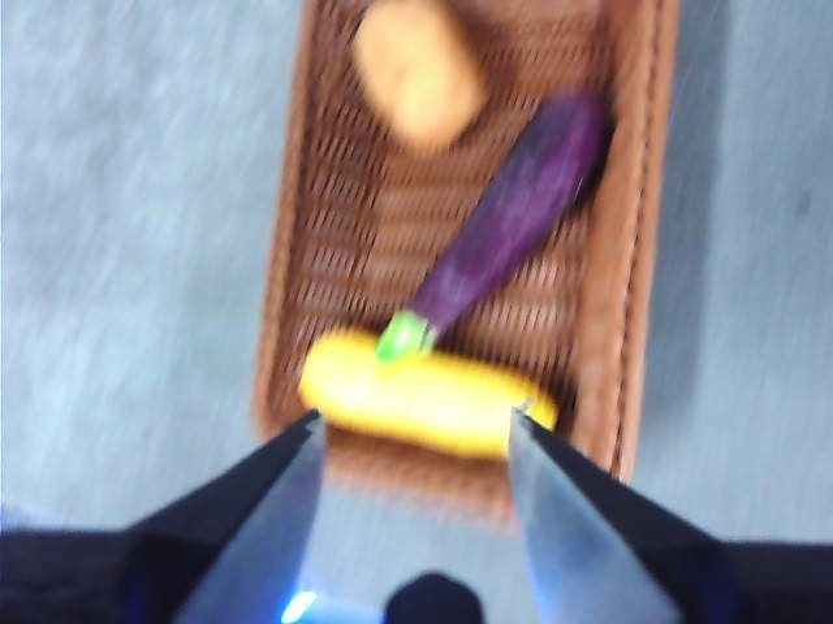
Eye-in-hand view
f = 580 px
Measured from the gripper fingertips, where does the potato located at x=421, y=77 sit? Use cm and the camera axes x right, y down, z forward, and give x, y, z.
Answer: (-0.3, -13.9, 15.1)
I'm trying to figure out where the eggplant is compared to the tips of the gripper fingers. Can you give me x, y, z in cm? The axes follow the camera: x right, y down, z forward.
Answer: (6.0, -9.9, 13.9)
